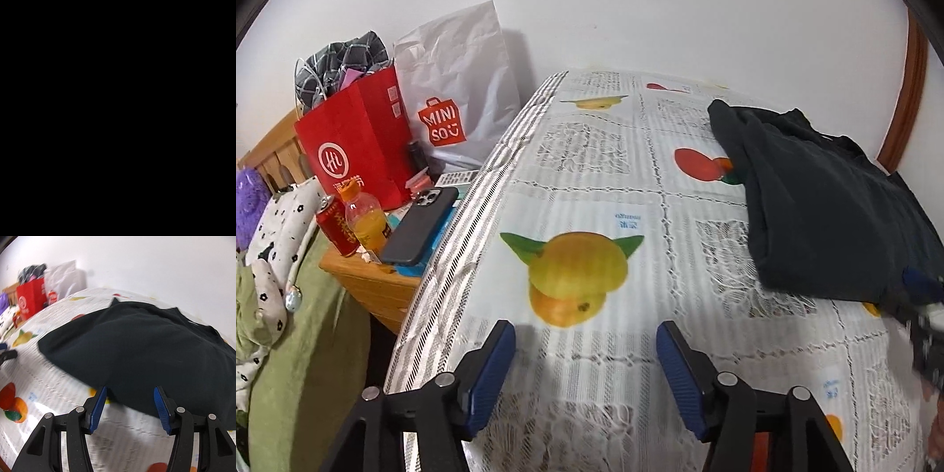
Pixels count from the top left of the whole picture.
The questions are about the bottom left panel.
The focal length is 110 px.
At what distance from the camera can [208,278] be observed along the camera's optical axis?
0.28 m

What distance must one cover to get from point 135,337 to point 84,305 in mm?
205

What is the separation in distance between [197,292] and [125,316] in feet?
1.35

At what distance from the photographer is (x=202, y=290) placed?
0.33m

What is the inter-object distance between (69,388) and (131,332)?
0.12 metres

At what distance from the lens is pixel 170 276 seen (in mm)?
365

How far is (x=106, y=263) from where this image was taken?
0.38m

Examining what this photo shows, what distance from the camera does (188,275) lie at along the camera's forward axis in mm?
321

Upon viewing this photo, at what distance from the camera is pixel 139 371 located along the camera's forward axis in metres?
0.13

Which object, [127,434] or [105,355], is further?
[105,355]

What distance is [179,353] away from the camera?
6.09 inches

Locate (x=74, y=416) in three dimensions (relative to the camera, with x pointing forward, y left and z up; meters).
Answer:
(0.063, 0.030, -0.041)

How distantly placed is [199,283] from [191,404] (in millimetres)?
505

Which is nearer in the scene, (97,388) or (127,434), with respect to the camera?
(127,434)

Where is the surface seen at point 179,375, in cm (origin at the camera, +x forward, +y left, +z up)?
(13.2, -8.3, -2.9)

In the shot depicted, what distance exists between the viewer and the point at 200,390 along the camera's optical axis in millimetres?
119

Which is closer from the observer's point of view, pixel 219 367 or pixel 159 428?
pixel 159 428

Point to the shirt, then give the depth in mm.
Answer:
(155, 352), 153 mm
